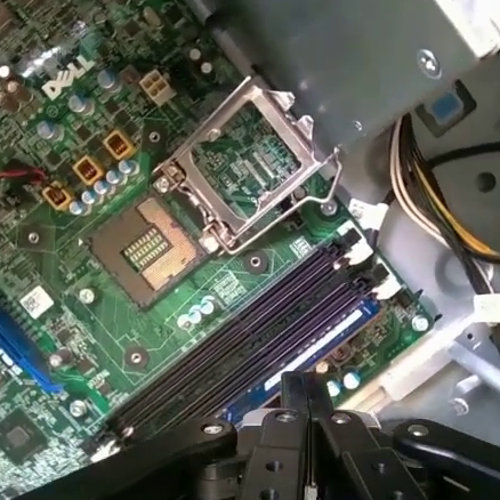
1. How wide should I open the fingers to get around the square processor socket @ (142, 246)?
about 3.9 centimeters
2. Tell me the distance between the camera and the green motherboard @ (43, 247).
about 21.4 centimeters
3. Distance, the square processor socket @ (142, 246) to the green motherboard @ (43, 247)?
about 4.7 centimeters
